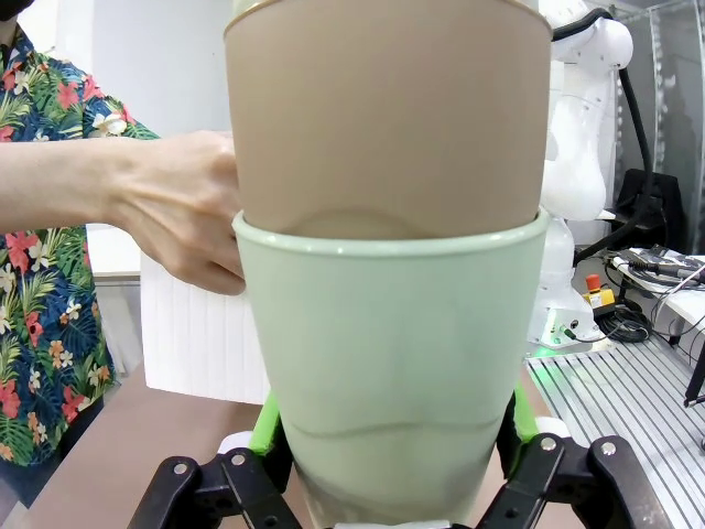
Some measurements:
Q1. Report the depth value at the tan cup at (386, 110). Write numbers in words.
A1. six centimetres

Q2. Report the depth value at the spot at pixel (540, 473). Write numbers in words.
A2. eight centimetres

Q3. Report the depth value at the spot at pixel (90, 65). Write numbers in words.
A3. one hundred forty-two centimetres

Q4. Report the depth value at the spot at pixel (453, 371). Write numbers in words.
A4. eight centimetres

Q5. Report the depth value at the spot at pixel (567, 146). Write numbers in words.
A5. sixty-four centimetres

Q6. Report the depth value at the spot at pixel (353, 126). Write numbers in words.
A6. six centimetres

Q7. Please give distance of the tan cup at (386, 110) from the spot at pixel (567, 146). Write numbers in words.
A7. seventy-two centimetres

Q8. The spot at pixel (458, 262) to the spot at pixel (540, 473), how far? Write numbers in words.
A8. six centimetres

